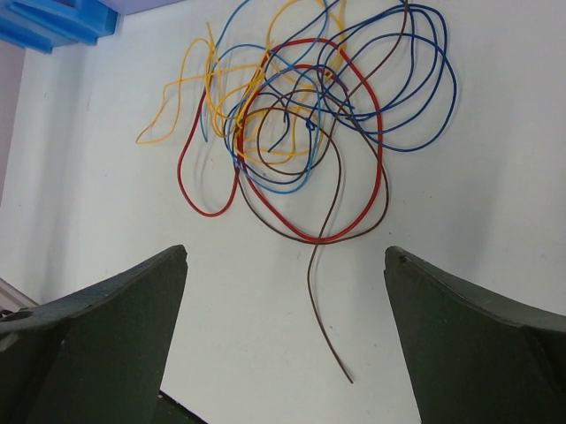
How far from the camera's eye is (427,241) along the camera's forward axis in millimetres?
237

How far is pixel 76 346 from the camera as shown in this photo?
7.2 centimetres

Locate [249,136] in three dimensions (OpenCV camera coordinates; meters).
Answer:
(-0.035, -0.073, 0.325)

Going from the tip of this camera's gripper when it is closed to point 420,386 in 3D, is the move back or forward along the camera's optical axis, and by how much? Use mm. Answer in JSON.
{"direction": "back", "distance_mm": 40}

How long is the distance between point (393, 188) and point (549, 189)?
0.305 feet

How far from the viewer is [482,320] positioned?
0.075 metres

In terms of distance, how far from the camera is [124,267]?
41.6 centimetres

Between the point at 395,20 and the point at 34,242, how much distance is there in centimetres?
59.4

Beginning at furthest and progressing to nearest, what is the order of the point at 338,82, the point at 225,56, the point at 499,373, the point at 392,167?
the point at 225,56, the point at 338,82, the point at 392,167, the point at 499,373

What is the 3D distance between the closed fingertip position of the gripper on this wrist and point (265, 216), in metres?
0.162

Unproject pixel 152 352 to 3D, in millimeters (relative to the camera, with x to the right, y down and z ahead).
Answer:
(-44, 45, 112)

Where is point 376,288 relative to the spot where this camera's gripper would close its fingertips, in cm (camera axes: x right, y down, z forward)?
(6.7, 3.8, 10.4)

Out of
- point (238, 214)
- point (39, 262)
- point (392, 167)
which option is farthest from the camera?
point (39, 262)

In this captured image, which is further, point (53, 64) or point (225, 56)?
point (53, 64)

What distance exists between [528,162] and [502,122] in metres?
0.030

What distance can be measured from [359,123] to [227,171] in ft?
0.449

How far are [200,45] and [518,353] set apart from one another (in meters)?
0.399

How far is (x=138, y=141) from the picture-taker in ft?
1.367

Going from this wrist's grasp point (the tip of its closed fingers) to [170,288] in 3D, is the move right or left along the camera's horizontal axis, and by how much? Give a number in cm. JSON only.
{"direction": "left", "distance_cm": 4.2}

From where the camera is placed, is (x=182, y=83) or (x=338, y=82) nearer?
(x=338, y=82)

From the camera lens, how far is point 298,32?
0.305m

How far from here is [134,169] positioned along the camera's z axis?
419 millimetres

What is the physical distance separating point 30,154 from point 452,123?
0.643 metres

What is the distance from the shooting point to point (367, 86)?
265mm

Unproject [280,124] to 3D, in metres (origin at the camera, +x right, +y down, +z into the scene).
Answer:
(-0.005, -0.079, 0.307)

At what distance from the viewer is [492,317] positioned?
0.243 feet

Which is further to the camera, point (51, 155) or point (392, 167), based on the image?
point (51, 155)
